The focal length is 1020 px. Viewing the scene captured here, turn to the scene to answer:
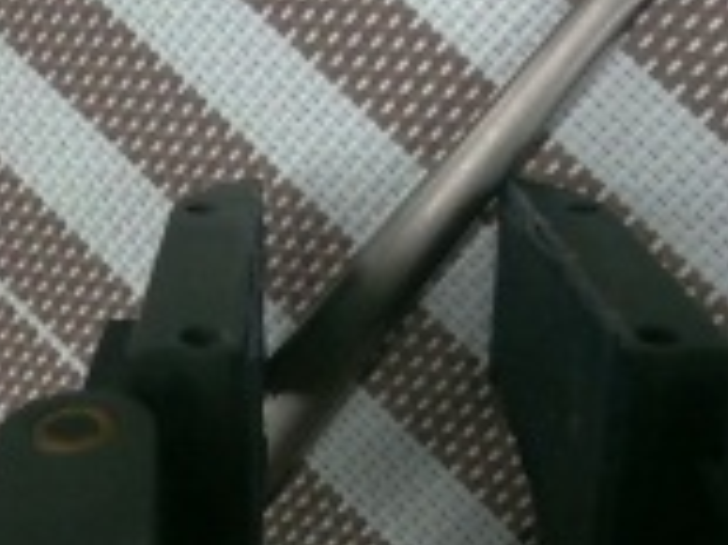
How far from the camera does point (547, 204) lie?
0.089 metres

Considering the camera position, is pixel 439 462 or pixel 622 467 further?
pixel 439 462

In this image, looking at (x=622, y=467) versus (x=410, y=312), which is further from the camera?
(x=410, y=312)

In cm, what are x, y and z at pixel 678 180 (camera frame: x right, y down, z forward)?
(3.3, -1.0, 10.8)

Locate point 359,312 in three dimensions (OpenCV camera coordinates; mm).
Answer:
(-1, 4, 97)

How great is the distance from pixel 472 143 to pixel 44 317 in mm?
58

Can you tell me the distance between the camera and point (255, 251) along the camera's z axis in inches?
3.41

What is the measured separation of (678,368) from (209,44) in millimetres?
68

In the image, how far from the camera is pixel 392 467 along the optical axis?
11.9 cm

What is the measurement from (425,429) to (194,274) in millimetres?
46

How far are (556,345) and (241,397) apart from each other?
0.025 meters

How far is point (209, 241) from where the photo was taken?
0.085m

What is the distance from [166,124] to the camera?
117 mm

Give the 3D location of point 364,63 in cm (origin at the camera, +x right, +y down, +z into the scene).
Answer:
(0.0, -2.3, 11.2)

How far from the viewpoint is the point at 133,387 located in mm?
70

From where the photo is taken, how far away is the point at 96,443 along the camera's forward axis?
0.215ft

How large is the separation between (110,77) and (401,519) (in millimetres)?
61

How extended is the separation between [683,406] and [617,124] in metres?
0.045

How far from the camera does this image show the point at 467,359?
115 mm

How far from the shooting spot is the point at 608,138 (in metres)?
0.108
